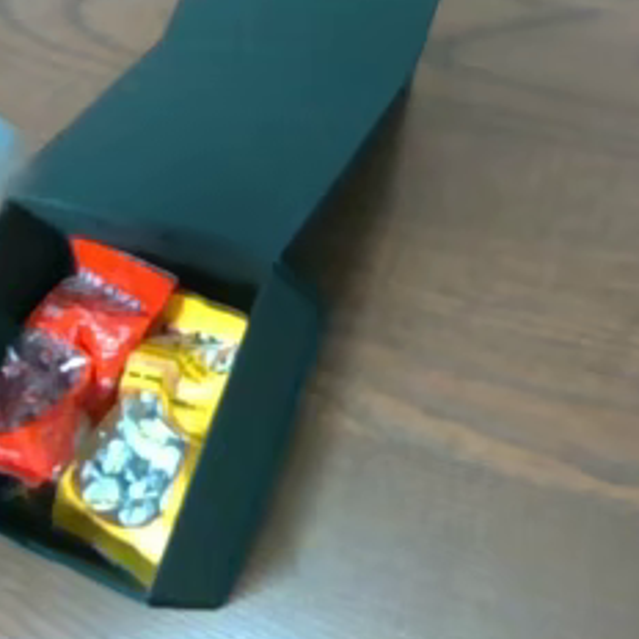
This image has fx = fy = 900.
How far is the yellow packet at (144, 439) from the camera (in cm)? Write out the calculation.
Actual span: about 10.6 cm
Edges: (98, 549), (177, 364)
Span in the image = sqrt((177 - 98)^2 + (549 - 364)^2) = 201 px
Distance from the camera = focal length * actual span / span in the image = 900 * 10.6 / 201 = 47.5 cm
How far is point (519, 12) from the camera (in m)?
0.57
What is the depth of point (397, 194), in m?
0.55
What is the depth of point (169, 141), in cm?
55.6
